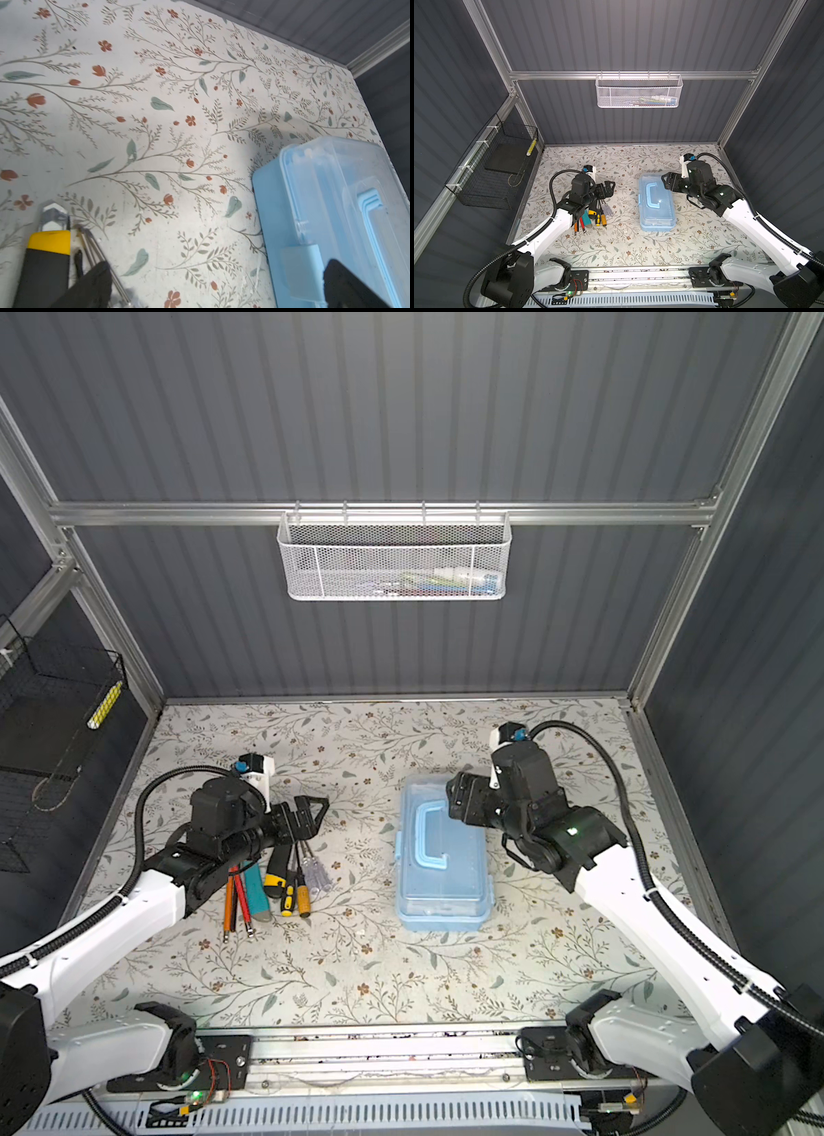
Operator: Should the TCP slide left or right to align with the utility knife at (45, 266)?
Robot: left
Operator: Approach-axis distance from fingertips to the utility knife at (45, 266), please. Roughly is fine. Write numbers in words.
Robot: six centimetres
